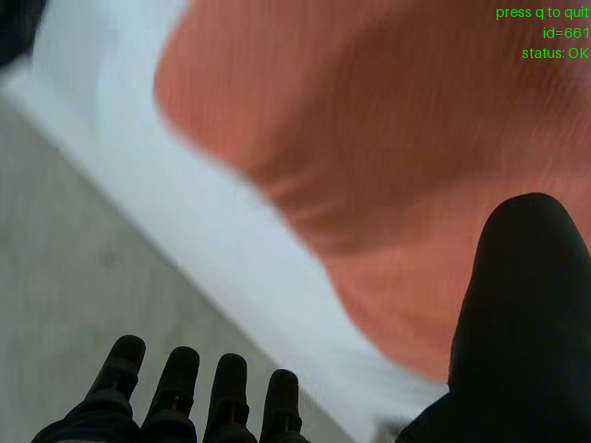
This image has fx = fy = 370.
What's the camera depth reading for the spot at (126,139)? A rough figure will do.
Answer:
41 cm
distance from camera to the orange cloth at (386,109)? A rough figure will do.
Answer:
19 cm
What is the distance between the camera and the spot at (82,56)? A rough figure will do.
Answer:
33 cm
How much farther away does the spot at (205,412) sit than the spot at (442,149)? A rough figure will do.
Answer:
46 cm
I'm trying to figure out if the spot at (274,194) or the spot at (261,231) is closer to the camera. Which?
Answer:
the spot at (274,194)
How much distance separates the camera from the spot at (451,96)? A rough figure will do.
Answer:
17 cm
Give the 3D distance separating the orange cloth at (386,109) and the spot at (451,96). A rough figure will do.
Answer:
3 cm
